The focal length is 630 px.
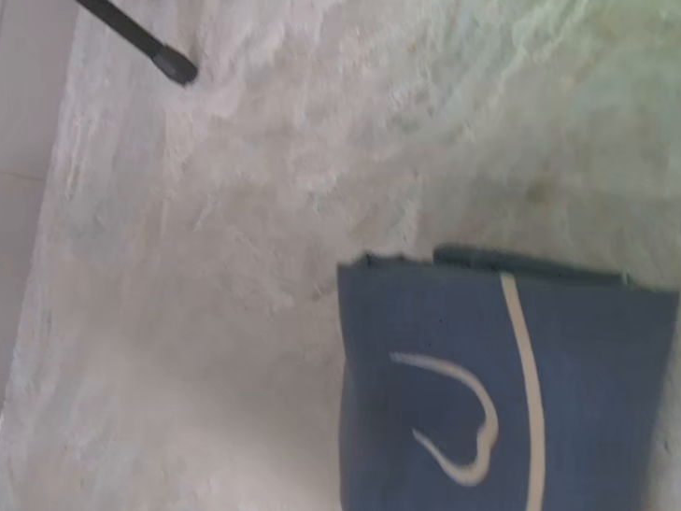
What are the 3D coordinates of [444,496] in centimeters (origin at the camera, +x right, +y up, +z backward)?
(3.8, -7.9, -21.8)

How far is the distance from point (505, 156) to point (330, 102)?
124 mm

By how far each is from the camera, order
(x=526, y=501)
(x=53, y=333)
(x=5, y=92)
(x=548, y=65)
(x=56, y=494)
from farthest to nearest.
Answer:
(x=5, y=92)
(x=53, y=333)
(x=56, y=494)
(x=548, y=65)
(x=526, y=501)

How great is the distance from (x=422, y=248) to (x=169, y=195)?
24.9 centimetres

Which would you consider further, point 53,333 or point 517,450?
point 53,333

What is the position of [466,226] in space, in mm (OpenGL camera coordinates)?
(55, 11, -264)

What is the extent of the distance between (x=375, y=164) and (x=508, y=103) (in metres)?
0.079

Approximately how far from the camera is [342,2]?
34.8cm

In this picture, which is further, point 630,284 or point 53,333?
point 53,333

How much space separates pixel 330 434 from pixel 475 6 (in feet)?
0.658

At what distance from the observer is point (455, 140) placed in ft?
0.900

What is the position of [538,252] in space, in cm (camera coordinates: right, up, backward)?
(7.8, 0.1, -23.6)

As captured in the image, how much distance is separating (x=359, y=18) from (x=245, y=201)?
0.125m

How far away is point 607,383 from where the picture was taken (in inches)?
7.29

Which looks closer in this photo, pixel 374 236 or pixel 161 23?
pixel 374 236

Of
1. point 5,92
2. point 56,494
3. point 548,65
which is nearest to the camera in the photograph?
point 548,65

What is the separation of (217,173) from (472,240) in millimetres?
216

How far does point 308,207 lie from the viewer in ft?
1.141

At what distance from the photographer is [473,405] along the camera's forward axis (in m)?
0.211

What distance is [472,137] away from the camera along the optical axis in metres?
0.267

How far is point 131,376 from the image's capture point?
0.479 metres

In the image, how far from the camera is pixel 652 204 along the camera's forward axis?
0.204 m

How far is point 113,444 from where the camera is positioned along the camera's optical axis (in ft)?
1.588
